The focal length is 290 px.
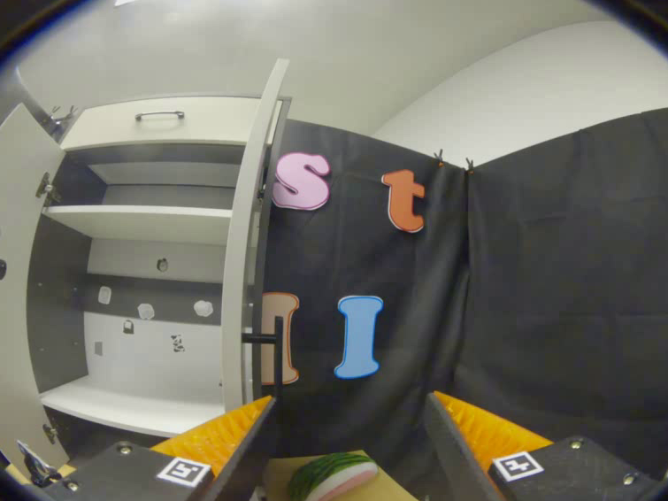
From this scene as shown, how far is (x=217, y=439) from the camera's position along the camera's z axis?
0.292 feet

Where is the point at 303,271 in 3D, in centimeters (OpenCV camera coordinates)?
(-9.5, 7.3, 88.6)

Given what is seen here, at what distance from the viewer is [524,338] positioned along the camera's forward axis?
0.721 meters

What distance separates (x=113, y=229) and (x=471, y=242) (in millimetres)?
1223

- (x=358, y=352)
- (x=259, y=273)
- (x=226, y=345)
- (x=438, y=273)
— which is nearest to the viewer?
(x=226, y=345)

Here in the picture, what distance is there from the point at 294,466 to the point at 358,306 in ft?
2.065

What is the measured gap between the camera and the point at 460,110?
1494mm

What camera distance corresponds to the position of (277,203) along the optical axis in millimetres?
895

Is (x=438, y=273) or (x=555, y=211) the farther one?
(x=438, y=273)

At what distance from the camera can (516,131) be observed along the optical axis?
1067mm

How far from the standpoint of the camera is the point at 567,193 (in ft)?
2.276

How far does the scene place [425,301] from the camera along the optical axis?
3.164ft

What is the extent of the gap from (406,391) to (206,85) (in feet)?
8.677

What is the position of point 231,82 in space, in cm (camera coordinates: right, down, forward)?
(-82.1, -153.9, 179.3)

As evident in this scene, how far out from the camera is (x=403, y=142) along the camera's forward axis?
2.012 meters

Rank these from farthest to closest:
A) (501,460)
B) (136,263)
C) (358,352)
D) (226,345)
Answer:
(358,352), (136,263), (226,345), (501,460)

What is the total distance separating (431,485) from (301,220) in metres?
1.371

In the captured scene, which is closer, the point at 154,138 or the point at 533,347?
the point at 154,138

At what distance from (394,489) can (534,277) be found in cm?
89.4

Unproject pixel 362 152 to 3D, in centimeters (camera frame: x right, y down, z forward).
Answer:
(10.9, -45.0, 108.2)

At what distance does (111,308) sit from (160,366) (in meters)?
0.233

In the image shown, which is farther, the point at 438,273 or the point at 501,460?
the point at 438,273

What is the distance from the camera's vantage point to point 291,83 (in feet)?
6.475
